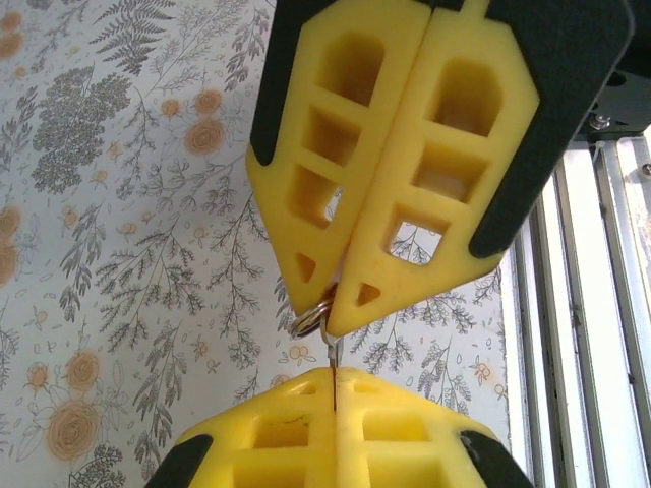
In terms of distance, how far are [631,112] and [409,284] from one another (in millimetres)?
316

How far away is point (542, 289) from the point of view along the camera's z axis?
0.913 feet

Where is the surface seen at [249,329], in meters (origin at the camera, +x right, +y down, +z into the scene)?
(-0.060, 0.064, 0.297)

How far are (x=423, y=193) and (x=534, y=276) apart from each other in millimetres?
254

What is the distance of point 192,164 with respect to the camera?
1.180 ft

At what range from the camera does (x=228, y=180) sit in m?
0.347

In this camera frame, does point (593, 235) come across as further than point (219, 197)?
No

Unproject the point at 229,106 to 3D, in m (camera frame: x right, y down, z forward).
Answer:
(-0.095, -0.132, 0.377)

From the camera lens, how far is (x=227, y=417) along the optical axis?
0.070 meters

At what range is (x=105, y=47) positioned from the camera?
0.434 m

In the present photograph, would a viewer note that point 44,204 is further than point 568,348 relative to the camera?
Yes

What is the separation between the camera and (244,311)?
30.3 cm

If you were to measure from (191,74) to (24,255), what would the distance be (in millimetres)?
231

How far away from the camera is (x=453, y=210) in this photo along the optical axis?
0.215 ft

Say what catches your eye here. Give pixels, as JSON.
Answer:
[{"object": "key", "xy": [334, 362]}]

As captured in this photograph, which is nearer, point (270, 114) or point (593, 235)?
point (270, 114)

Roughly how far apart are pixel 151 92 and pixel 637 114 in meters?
0.426

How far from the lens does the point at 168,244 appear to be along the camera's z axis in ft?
1.095
